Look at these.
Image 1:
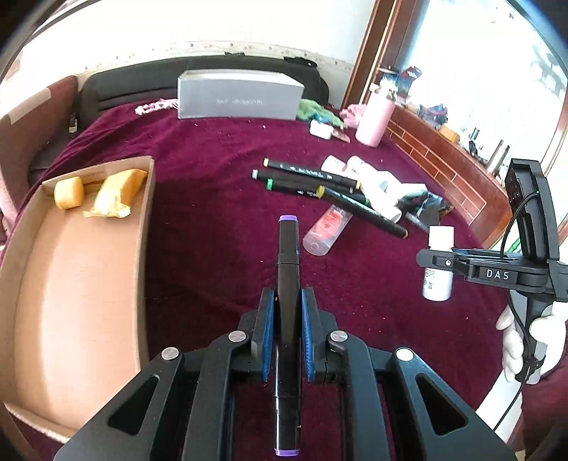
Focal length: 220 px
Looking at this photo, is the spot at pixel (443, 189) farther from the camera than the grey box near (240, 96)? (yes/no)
Yes.

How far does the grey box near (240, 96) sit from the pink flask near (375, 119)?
32 centimeters.

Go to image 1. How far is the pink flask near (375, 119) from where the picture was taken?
44 centimeters.

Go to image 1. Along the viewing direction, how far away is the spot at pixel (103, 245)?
17 centimeters.

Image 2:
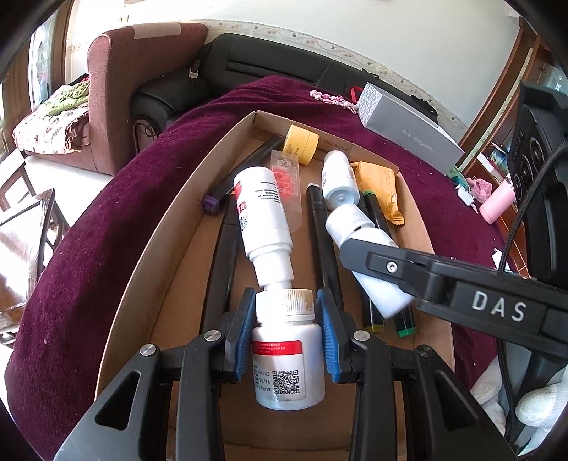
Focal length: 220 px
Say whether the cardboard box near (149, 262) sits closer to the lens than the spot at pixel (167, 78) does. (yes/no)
Yes.

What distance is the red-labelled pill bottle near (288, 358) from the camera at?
8 centimeters.

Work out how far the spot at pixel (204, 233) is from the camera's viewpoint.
14 centimeters.

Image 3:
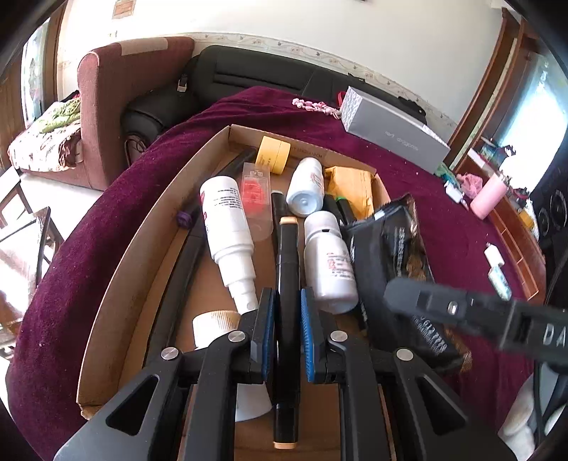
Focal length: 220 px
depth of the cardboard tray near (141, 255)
11 centimeters.

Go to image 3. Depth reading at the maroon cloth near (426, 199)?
36 centimeters.

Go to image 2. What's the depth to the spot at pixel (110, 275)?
10 centimeters.

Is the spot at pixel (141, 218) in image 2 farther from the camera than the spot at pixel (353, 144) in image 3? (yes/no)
No.

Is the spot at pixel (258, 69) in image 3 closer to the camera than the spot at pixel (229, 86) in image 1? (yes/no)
No.

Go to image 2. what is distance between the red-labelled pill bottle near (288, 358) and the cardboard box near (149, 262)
8 centimeters.

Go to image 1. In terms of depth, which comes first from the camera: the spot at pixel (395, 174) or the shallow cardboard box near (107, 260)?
The shallow cardboard box near (107, 260).

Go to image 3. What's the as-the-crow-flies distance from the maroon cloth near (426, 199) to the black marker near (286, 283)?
38 centimeters.

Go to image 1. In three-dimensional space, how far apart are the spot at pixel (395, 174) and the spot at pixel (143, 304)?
49 centimeters.

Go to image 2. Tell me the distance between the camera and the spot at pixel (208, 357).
6 centimeters.

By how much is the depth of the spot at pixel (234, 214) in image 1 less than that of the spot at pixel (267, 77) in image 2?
24 centimeters.

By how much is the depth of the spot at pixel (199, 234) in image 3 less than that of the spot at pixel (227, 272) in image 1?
4 centimeters.

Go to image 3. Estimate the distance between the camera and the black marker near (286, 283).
12 centimeters.

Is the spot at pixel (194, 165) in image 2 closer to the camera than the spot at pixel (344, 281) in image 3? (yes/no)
No.

